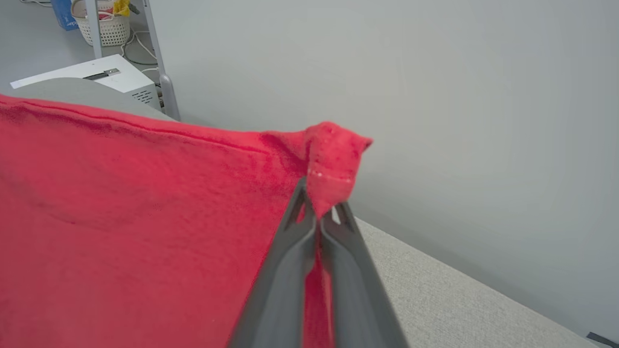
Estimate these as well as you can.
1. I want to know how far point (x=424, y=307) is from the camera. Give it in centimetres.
~34 cm
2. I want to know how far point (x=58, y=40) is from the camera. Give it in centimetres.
~149 cm
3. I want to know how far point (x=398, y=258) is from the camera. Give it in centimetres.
~39 cm
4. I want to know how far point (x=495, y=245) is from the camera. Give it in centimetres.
~52 cm
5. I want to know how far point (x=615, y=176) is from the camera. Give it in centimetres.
~36 cm
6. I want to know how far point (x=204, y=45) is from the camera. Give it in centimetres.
~66 cm
